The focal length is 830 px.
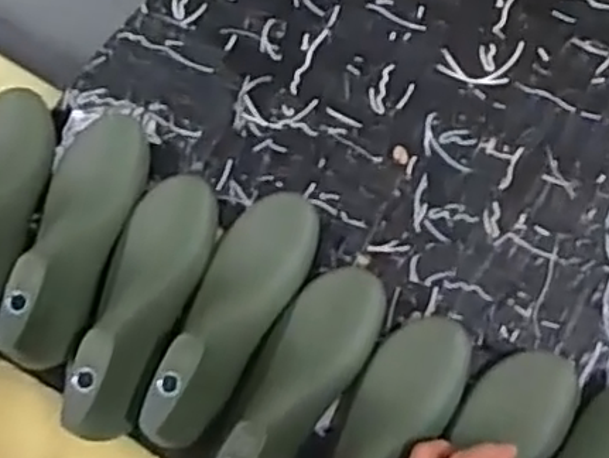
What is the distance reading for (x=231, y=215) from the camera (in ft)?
2.167

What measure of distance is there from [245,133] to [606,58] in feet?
0.986

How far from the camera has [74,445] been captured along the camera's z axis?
0.653 metres

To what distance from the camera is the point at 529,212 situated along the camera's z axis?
0.626 meters

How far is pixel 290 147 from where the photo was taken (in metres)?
0.671

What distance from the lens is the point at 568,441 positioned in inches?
21.91

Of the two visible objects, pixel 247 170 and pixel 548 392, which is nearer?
pixel 548 392

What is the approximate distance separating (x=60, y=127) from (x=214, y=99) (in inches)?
4.82

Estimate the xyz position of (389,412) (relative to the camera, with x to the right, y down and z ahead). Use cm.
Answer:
(5.9, 12.4, 58.2)

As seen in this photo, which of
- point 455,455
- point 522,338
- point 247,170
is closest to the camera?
point 455,455

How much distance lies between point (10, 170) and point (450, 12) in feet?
1.208

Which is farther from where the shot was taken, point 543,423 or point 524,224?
point 524,224

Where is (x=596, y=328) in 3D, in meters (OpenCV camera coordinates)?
(0.213, 0.074, 0.598)

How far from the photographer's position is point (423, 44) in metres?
0.677

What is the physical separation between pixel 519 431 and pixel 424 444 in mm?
70

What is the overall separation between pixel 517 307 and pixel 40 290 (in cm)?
33.1

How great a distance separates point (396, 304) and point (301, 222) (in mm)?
93

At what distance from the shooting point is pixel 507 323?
0.610m

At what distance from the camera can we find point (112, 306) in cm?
59.8

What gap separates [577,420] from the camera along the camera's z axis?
1.857ft

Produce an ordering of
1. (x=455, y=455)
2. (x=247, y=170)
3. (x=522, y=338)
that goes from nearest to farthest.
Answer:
(x=455, y=455) → (x=522, y=338) → (x=247, y=170)

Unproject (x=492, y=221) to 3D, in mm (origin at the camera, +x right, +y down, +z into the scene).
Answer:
(143, -5, 627)
